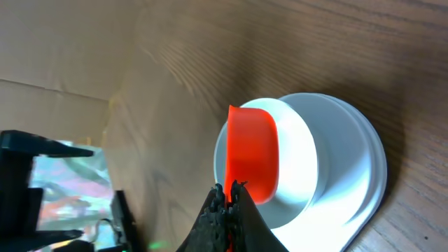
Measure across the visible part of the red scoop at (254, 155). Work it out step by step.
Real span ≈ 2.9 cm
Opposite edges: (227, 154), (278, 156)
Apparent span = sqrt((278 - 227)^2 + (156 - 154)^2) = 51 px
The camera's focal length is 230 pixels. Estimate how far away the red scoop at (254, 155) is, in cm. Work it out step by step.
Distance from the camera = focal length * real span / apparent span = 230 * 2.9 / 51 = 13.1 cm
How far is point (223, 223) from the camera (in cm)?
7.4
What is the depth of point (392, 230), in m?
0.195
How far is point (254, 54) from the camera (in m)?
0.353
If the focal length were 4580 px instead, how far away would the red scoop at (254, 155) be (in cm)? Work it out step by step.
Distance from the camera = focal length * real span / apparent span = 4580 * 2.9 / 51 = 260.4 cm
